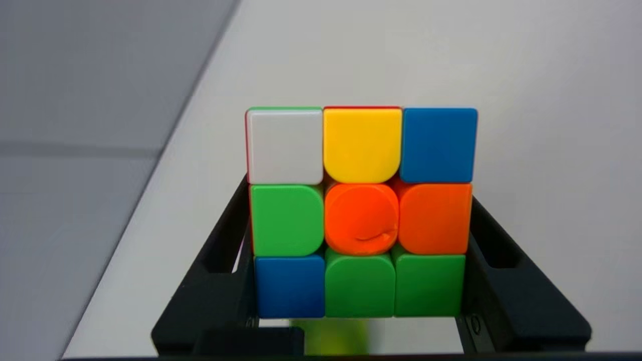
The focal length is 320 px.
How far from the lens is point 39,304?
36.9cm

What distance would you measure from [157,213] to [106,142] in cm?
11.0

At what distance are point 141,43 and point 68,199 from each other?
6.69 inches

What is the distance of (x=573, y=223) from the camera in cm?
24.4

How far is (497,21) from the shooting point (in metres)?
0.257

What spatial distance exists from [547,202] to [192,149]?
352 mm

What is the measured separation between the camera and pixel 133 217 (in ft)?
1.336

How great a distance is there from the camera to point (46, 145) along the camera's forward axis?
0.268 meters

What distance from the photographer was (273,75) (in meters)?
0.330

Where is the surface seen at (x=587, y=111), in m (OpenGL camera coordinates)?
(0.194, 0.055, -0.238)

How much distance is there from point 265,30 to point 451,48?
18.4cm

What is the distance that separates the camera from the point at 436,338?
283 millimetres

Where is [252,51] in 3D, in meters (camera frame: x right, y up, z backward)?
(-0.078, 0.140, -0.338)

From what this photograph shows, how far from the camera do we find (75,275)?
0.391 m

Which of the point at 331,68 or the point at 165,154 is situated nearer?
the point at 331,68

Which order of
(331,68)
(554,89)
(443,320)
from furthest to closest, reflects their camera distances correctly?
1. (331,68)
2. (443,320)
3. (554,89)

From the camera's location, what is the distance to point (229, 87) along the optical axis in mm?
350

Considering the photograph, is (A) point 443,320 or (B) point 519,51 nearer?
(B) point 519,51

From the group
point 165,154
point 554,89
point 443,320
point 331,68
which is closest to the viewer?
point 554,89

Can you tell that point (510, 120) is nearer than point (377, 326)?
Yes

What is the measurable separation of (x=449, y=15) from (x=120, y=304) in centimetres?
50.3

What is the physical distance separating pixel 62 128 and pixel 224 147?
5.50 inches

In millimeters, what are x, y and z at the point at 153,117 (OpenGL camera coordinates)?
(-185, 72, -345)
